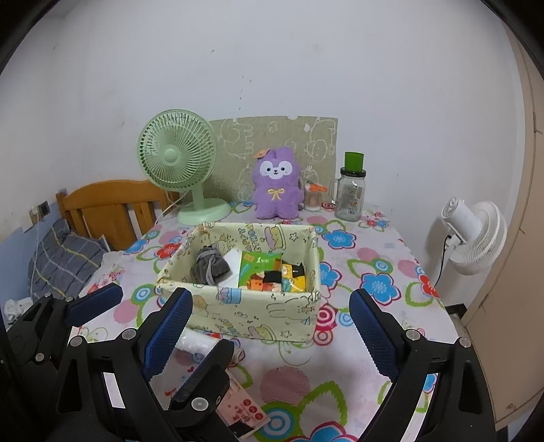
From the camera's viewpoint, the farther of the grey drawstring pouch and the pale yellow fabric basket is the grey drawstring pouch.
The pink packet appears at a camera distance of 163 millimeters.
Measured across, the purple plush toy comes to 129 millimeters.
From the camera's viewpoint, the farther of the green desk fan and the purple plush toy is the purple plush toy.
